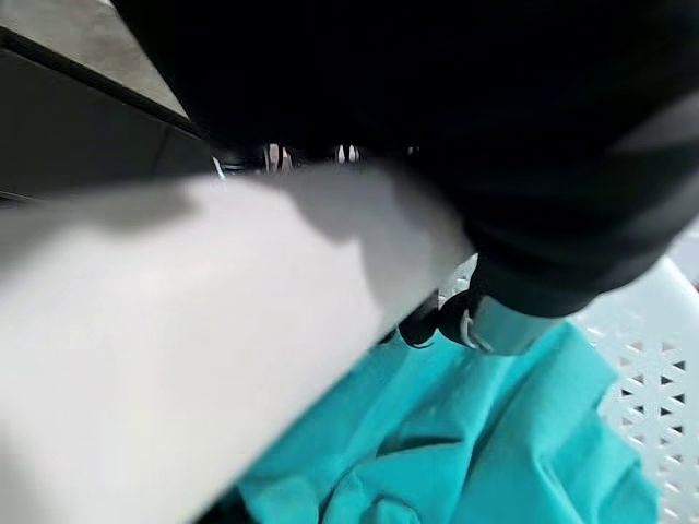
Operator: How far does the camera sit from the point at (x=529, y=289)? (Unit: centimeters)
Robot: The point at (x=529, y=289) is at a depth of 7.6 centimeters.
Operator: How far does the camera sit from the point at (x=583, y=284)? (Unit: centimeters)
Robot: The point at (x=583, y=284) is at a depth of 6.7 centimeters.
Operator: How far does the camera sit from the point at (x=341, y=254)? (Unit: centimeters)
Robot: The point at (x=341, y=254) is at a depth of 6.5 centimeters.
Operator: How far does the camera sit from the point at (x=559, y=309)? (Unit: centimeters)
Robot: The point at (x=559, y=309) is at a depth of 7.8 centimeters.
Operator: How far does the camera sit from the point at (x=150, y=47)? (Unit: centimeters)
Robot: The point at (x=150, y=47) is at a depth of 6.5 centimeters.
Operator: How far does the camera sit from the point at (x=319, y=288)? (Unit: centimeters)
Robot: The point at (x=319, y=288) is at a depth of 6.3 centimeters.
